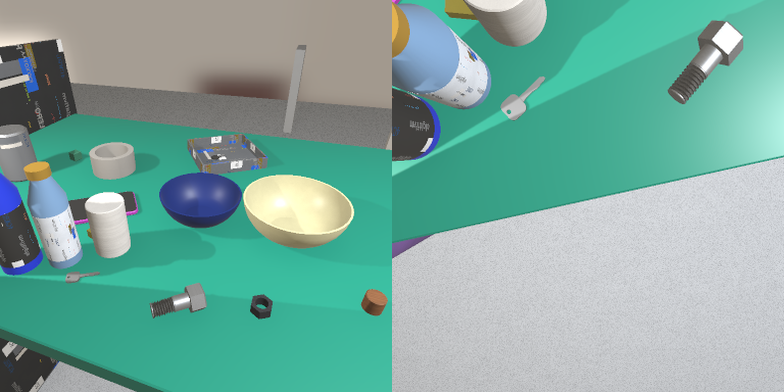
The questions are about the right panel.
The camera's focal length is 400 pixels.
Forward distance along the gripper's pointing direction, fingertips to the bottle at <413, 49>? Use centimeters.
About 15.8 cm, forward only.

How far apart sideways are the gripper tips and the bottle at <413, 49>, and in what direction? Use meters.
Just about 0.086 m left.

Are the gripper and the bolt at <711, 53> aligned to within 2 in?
no

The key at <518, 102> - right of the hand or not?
no

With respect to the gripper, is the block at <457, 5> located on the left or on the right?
Left.

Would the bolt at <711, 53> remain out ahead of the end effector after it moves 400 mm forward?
no

